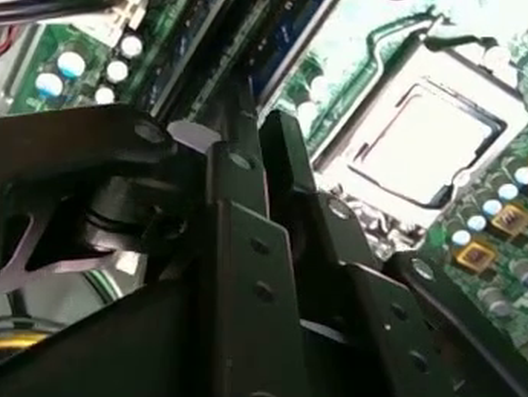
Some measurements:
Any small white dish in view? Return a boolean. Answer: false
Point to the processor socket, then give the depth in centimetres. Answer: (423, 132), 19 centimeters
